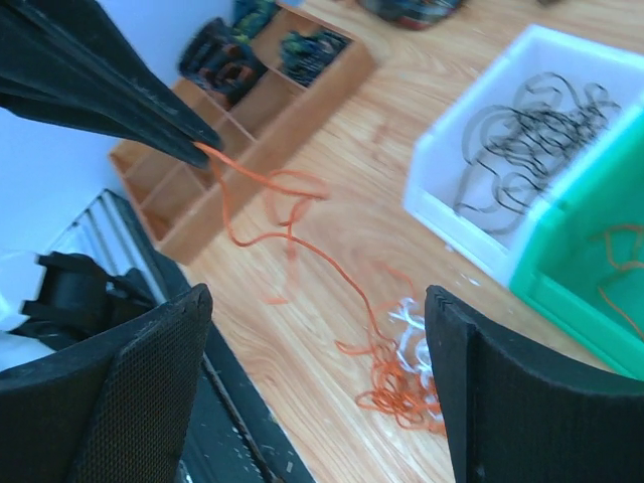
Prompt: what is distance of the point at (54, 423) to the camera
I need it in cm.
Response: around 6.7 cm

Prompt: Depth estimate for the point at (116, 263), please. I need it in cm.
Response: around 62.5 cm

Prompt: Order the point at (323, 57) and the point at (140, 183) by distance to the camera: which is closest?
Response: the point at (323, 57)

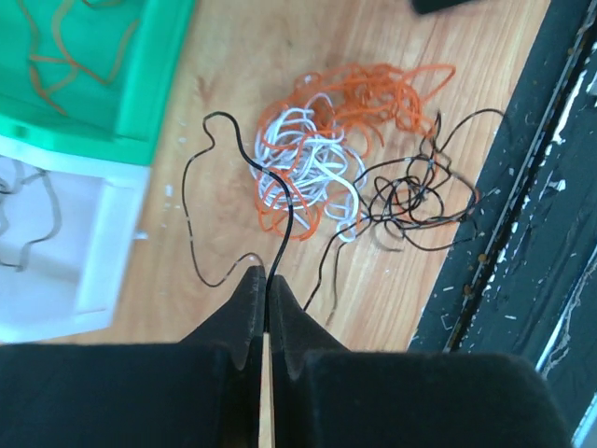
Prompt: what is distance of the point at (350, 328) to the camera
I need it in cm.
Response: around 32.0 cm

Prompt: Depth estimate for the point at (506, 96), please. I need it in cm.
Response: around 28.6 cm

Prompt: Order the point at (164, 59) and the point at (175, 262) by distance to the camera: which is closest?
Response: the point at (164, 59)

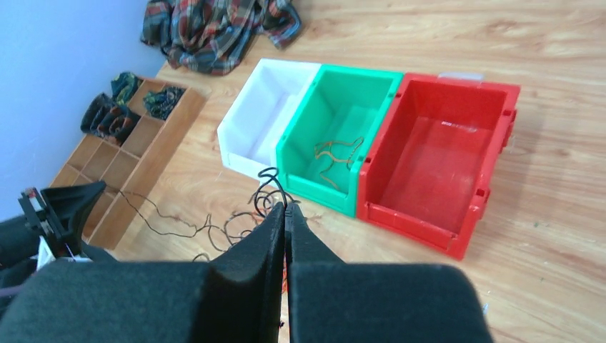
Prompt: what is distance of the point at (343, 204) to the camera
I need it in cm.
Response: around 37.2 cm

Prompt: Depth estimate for the point at (106, 198), please. I need it in cm.
Response: around 60.7 cm

Prompt: Order the point at (491, 23) and the point at (170, 23) by distance to the camera: which is closest?
Response: the point at (491, 23)

